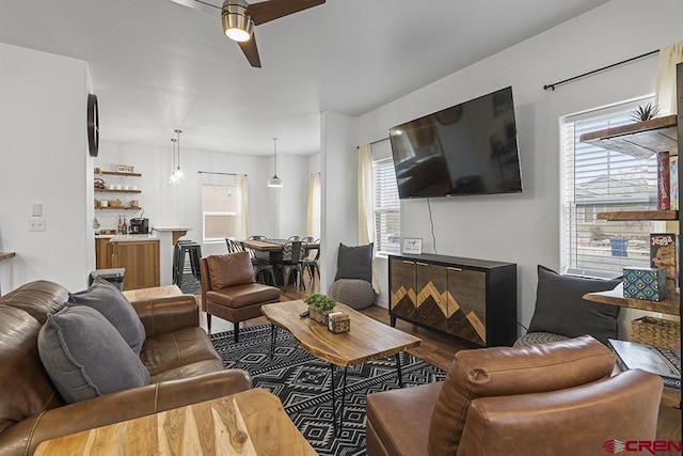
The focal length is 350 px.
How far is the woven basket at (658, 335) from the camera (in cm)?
191.9
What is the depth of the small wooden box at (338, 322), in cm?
230.9
